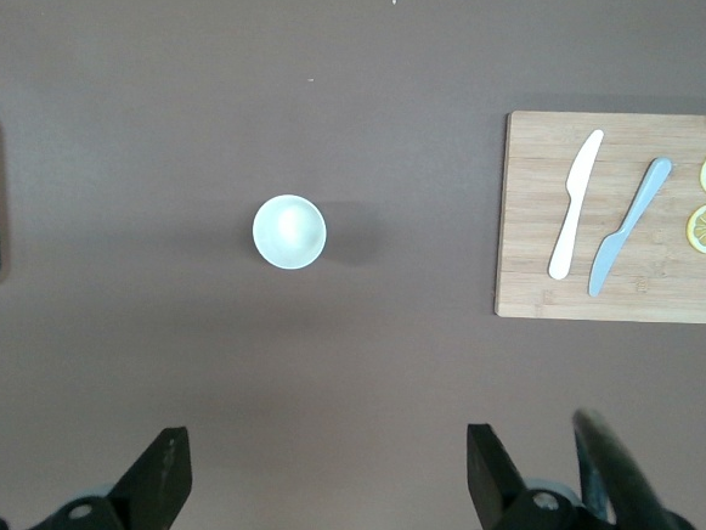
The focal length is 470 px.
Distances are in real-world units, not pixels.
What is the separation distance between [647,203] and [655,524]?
1.731 feet

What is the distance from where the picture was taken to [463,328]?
57.4 centimetres

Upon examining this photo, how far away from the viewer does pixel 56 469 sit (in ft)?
2.055

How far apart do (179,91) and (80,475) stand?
1.687 ft

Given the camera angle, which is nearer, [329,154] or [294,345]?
[329,154]

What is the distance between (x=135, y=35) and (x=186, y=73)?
0.072 m

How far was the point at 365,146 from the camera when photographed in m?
0.547

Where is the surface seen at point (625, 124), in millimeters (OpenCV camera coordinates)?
(304, -157, 516)

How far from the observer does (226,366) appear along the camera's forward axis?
0.594 metres

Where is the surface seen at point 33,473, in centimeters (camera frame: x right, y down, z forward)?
(-42.6, 27.8, 62.9)

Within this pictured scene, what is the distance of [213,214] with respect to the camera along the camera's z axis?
1.861 feet

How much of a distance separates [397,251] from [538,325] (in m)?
0.194

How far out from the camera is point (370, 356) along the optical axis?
23.00 inches

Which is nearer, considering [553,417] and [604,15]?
[604,15]

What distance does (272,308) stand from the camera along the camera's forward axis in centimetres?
58.1

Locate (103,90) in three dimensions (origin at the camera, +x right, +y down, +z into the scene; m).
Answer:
(-0.293, -0.205, 0.551)

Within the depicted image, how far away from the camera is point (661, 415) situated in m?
0.577

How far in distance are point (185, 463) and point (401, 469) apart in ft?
1.679

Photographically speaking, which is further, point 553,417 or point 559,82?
point 553,417

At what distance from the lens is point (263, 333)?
586 mm

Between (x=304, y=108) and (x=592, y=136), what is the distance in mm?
328
